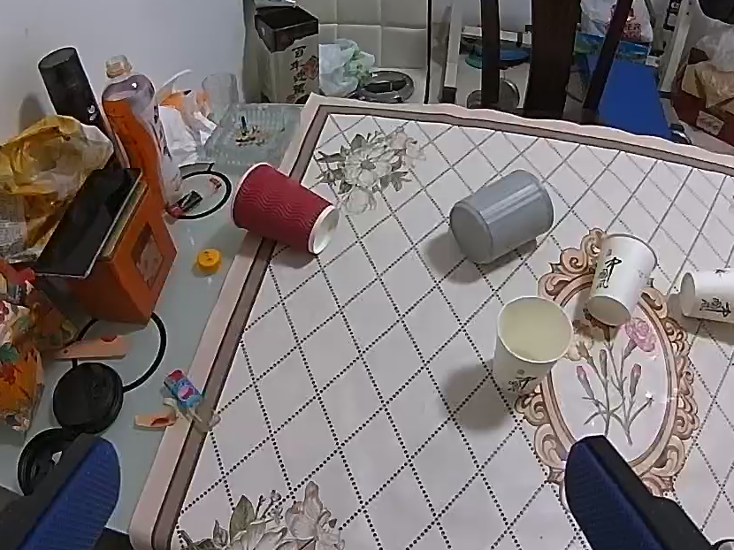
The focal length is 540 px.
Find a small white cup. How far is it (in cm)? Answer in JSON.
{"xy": [724, 296], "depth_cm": 51.7}
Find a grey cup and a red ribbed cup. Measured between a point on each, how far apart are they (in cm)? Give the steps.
Grey cup: pixel (508, 212), depth ~ 58.7 cm
Red ribbed cup: pixel (272, 204), depth ~ 62.1 cm
Difference in the image plane ~ 26.7 cm
Depth difference = 62.1 - 58.7 = 3.4 cm
Straight-line distance = sqrt(difference in the image plane**2 + depth difference**2) = sqrt(26.7**2 + 3.4**2) = 26.9 cm
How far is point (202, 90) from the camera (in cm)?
82.1
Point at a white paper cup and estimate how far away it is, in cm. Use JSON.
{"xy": [626, 260], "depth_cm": 54.7}
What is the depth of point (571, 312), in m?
0.583
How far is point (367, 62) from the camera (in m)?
1.415
